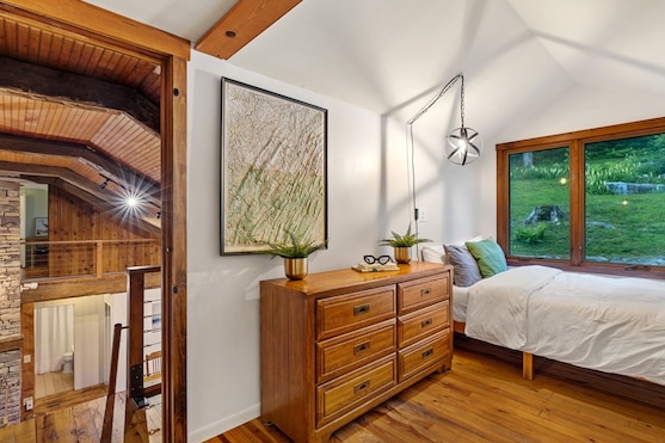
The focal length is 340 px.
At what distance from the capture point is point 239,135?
2.02m

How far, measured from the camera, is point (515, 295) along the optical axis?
2.61 m

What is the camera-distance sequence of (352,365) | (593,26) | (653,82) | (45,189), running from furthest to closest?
(45,189) → (653,82) → (593,26) → (352,365)

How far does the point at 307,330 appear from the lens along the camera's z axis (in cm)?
172

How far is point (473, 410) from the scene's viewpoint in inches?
84.5

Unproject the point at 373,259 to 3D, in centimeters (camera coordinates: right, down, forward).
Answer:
(33, 31, 273)

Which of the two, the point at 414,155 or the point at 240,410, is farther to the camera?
the point at 414,155

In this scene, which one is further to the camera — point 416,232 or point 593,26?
point 416,232

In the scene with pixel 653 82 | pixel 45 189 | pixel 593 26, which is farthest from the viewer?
pixel 45 189

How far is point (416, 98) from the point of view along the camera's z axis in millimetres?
2910

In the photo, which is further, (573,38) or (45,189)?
(45,189)

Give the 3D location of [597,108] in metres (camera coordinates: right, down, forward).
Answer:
(2.82, -1.20, 3.51)

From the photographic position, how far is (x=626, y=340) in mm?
2083

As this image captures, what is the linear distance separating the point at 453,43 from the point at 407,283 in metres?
1.76

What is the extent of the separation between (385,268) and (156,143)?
260cm

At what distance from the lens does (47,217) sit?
6858mm

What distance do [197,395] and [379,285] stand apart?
1.19 meters

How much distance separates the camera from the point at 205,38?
1.76 metres

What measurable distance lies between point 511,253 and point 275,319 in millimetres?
3443

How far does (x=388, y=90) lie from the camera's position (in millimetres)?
2654

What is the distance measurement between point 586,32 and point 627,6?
450 mm

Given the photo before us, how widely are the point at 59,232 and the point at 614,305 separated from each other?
28.3ft

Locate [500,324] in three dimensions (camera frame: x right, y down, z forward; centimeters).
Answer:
(135, 82, 265)
